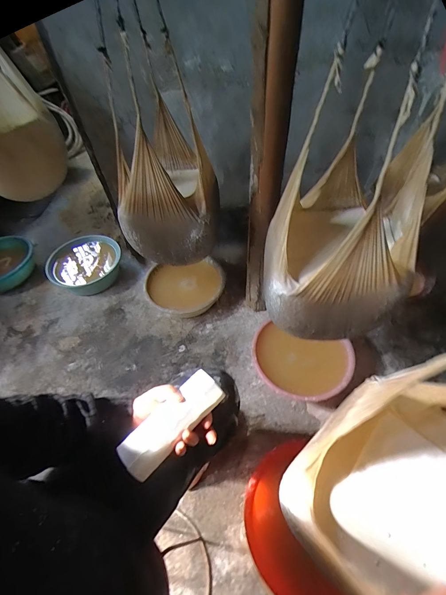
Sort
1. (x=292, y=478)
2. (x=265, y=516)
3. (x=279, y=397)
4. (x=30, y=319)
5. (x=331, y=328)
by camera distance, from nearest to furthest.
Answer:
(x=292, y=478) → (x=331, y=328) → (x=265, y=516) → (x=279, y=397) → (x=30, y=319)

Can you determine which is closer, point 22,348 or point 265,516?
point 265,516

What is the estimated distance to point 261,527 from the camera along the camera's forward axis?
2.577ft

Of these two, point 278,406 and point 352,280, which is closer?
point 352,280

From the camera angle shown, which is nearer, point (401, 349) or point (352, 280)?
point (352, 280)

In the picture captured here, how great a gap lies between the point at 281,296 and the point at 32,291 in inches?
57.35

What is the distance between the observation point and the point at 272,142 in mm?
816

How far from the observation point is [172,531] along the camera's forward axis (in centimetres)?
88.4

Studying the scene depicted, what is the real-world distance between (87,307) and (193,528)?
1.03m

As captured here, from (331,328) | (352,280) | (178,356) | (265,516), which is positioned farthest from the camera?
(178,356)

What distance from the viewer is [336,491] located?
0.41 meters

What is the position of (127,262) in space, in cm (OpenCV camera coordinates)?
(-55.3, -20.5, 170.3)

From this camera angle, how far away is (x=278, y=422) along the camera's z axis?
3.426ft

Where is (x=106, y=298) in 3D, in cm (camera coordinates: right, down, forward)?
(-58.8, 0.6, 148.0)

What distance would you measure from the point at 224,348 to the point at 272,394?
0.28 metres

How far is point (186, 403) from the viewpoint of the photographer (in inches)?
18.32

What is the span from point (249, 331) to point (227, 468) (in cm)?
54.1

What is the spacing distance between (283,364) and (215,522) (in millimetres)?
550

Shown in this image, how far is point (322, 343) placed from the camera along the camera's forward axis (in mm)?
1076

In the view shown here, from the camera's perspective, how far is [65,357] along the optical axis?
1284mm

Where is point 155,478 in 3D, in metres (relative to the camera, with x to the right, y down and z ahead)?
(-0.120, 0.323, 0.523)

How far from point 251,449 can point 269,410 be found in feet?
0.49

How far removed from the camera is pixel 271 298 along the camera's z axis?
2.242ft
